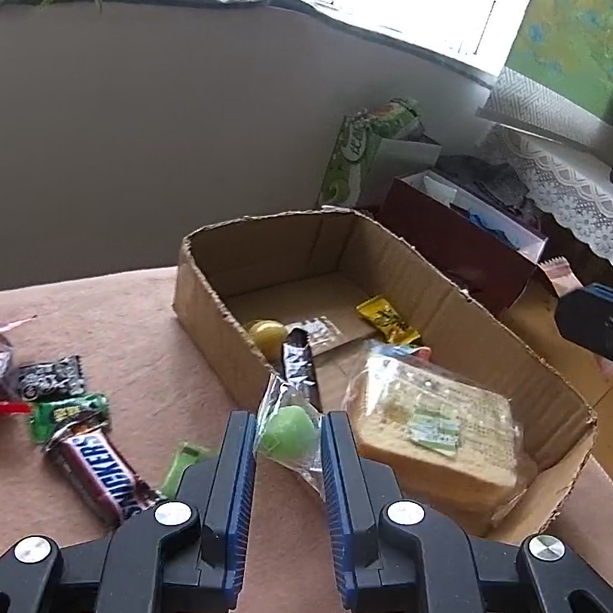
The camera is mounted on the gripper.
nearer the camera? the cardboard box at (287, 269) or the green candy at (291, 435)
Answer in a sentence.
Between the cardboard box at (287, 269) and the green candy at (291, 435), the lens is nearest to the green candy.
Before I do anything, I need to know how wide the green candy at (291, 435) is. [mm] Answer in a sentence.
Side to side, the width of the green candy at (291, 435) is about 14 mm.
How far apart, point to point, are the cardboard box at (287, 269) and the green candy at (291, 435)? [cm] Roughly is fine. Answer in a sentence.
The direct distance between the cardboard box at (287, 269) and the green candy at (291, 435) works out to 27 cm.
